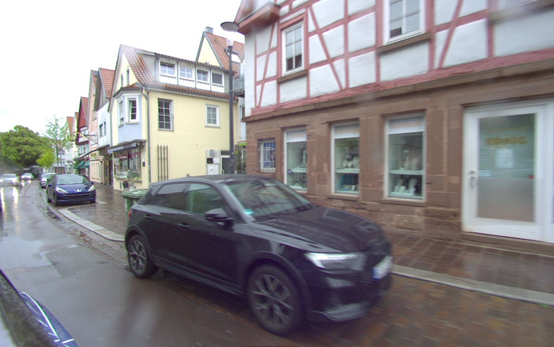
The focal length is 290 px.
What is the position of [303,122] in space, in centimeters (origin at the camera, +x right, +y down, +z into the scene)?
(81, -128, 755)

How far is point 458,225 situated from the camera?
5079 mm

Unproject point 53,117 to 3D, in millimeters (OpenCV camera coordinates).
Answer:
(-20656, -5044, 27080)

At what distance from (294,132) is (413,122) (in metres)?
3.17

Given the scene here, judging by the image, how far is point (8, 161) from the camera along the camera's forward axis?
2656 inches

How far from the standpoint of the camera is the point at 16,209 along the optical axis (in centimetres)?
1334

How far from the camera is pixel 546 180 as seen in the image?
4.42 meters

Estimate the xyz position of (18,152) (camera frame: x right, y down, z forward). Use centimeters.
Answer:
(-6935, -539, 7859)

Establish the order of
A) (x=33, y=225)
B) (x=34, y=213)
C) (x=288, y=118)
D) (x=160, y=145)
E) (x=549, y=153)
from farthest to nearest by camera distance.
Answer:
1. (x=160, y=145)
2. (x=34, y=213)
3. (x=33, y=225)
4. (x=288, y=118)
5. (x=549, y=153)

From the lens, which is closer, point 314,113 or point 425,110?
point 425,110

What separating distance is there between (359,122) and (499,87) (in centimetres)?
259

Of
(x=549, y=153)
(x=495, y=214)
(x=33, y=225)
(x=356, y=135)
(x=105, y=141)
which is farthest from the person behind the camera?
(x=105, y=141)

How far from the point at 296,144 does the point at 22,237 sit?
7.57 meters

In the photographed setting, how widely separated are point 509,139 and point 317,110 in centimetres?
385

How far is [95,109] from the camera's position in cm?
2965

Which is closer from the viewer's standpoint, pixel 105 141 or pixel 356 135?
pixel 356 135

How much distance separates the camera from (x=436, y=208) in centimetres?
532

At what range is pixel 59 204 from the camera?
44.4 ft

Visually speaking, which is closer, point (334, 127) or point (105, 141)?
point (334, 127)

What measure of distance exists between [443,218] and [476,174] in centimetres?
93

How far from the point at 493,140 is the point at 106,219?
1072 cm

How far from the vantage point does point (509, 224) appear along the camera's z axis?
15.5ft

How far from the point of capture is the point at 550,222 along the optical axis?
439 cm
